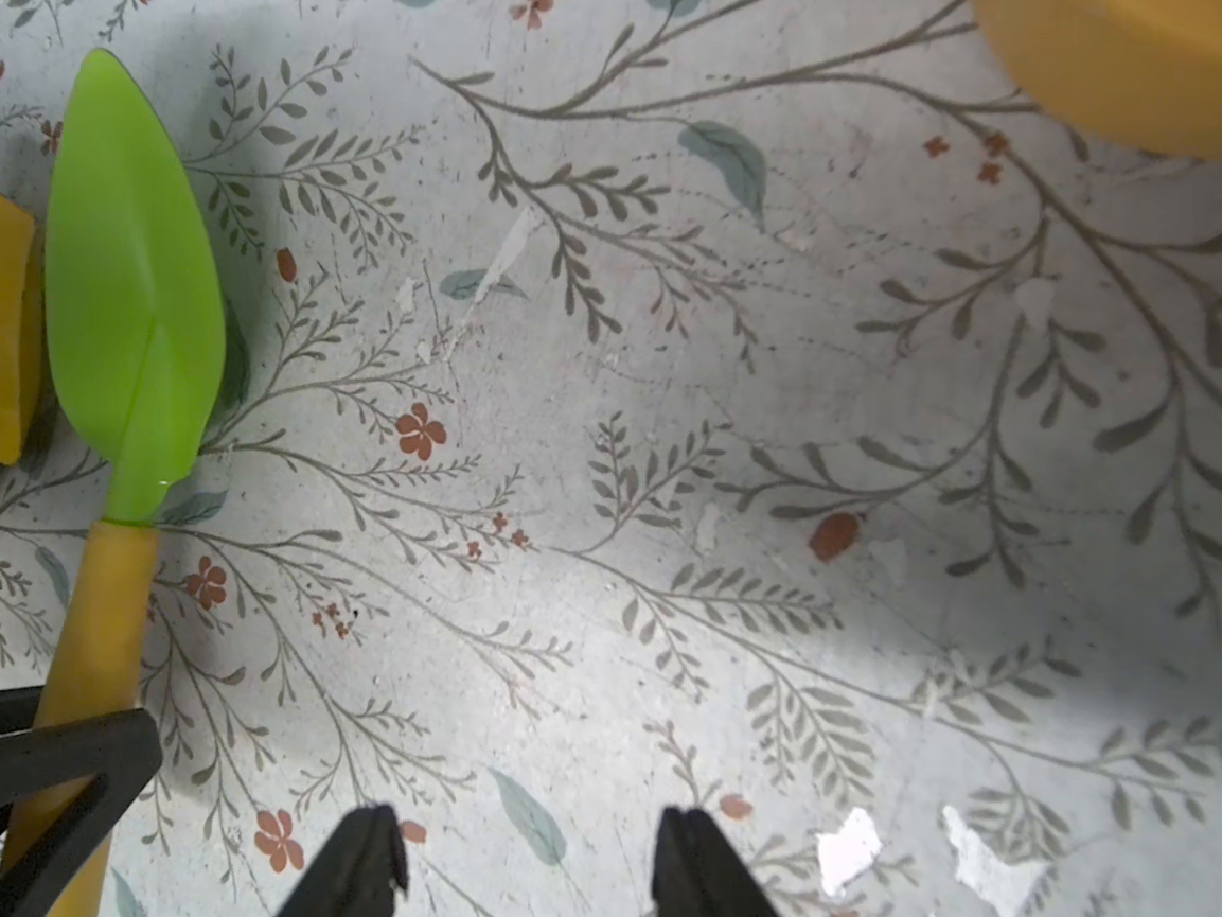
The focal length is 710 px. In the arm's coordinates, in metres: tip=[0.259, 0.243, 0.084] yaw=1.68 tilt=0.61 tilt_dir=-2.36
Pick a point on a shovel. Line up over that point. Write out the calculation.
Shovel: at (136, 304)
Spot straight below the gripper: (668, 679)
Error right in the image ≈ -0.133 m
Error up in the image ≈ 0.083 m
Image right, in the arm's axes = (cos(yaw), sin(yaw)) = (cos(1.68), sin(1.68)) = (-0.109, 0.994)
Image up, in the arm's axes = (-sin(yaw), cos(yaw)) = (-0.994, -0.109)
Move = error right * image right + error up * image up = -0.133 * (-0.109, 0.994) + 0.083 * (-0.994, -0.109) = (-0.068, -0.141) m
Goal = tip + move = (0.259, 0.243) + (-0.068, -0.141) = (0.191, 0.102) m
Length of the move = sqrt((-0.068)^2 + (-0.141)^2) = 0.157 m
Lined up before the move (within 0.02 m)? 0.157 >= 0.02, so no
